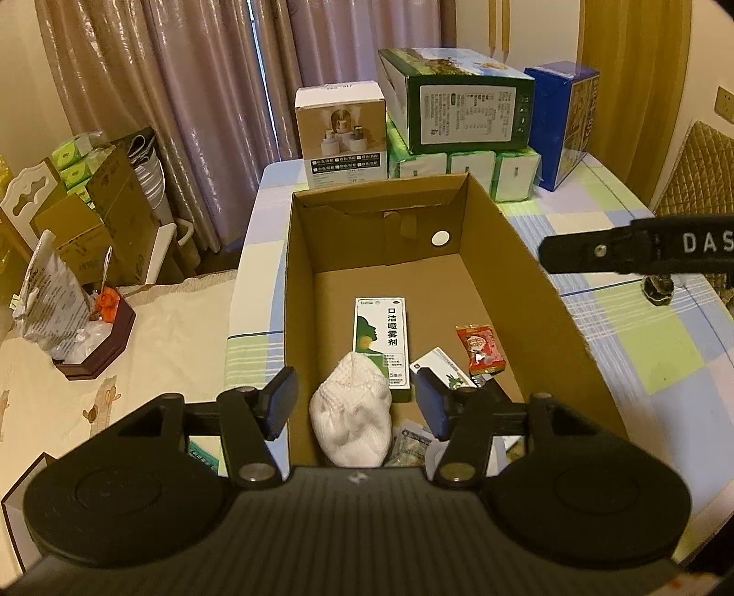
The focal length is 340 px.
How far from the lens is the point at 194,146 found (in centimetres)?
134.8

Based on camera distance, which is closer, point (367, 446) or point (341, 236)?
point (367, 446)

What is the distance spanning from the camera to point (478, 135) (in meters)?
0.466

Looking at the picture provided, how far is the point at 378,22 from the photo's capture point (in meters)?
1.085

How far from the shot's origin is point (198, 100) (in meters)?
1.219

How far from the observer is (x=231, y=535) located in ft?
0.138

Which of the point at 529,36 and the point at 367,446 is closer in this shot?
the point at 367,446

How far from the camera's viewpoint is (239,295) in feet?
1.495

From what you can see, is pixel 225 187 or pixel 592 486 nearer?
pixel 592 486

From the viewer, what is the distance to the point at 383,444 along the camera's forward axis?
261 millimetres

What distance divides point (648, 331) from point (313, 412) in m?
0.449

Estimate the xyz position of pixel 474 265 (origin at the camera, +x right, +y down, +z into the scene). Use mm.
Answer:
(148, -32, 420)

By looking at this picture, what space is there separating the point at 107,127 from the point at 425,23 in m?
1.563

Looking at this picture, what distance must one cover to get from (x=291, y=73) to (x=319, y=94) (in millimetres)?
970

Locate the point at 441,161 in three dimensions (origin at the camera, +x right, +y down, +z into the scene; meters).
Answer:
(0.127, -0.198, 0.490)

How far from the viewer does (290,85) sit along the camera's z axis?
48.98 inches

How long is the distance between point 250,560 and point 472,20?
1.447m
